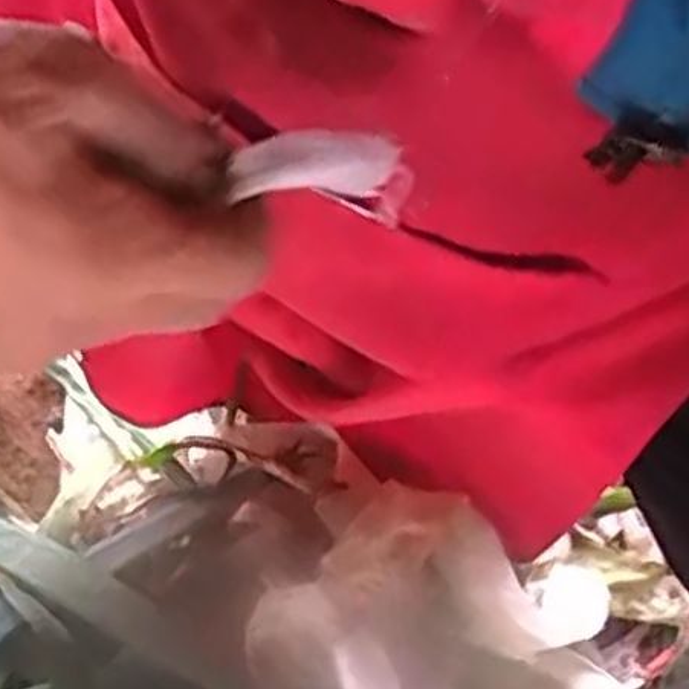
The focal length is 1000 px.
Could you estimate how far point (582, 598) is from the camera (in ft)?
2.27

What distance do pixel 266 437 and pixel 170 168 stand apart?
470mm

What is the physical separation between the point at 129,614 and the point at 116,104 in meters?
0.46

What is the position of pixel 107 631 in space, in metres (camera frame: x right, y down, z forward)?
(-0.155, 0.188, 0.632)

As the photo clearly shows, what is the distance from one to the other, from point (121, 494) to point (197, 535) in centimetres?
7.1

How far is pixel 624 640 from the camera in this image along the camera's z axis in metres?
0.68

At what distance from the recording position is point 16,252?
0.25 meters

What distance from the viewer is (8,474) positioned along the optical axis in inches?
30.21

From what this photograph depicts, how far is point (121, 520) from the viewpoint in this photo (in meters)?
0.69

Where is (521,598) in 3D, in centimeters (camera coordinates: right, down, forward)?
(12.4, 17.9, 69.5)

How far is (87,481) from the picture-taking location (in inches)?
28.12

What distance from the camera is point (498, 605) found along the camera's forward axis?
687 millimetres

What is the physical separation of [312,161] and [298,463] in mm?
449

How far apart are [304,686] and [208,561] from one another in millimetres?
113

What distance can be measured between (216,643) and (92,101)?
46.0 centimetres

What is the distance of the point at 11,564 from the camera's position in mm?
668

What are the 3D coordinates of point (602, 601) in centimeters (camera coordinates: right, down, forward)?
(17.9, 17.9, 69.1)

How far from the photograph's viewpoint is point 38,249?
0.832 feet
